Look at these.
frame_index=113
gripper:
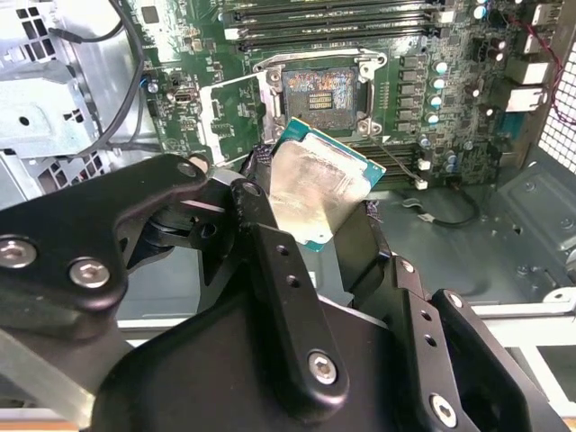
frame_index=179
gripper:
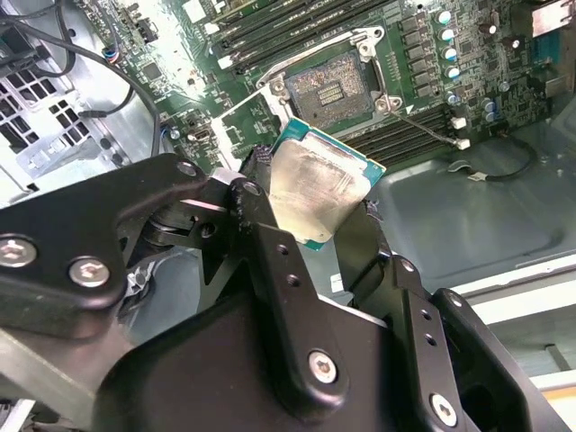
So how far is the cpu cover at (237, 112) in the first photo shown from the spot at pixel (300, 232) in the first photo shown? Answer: 17.3 cm.
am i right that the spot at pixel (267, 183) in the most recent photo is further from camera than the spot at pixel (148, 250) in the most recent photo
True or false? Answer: True.
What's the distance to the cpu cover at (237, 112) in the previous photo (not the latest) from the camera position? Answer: 29.8 cm.
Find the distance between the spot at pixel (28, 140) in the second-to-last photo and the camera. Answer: 22.7 cm.
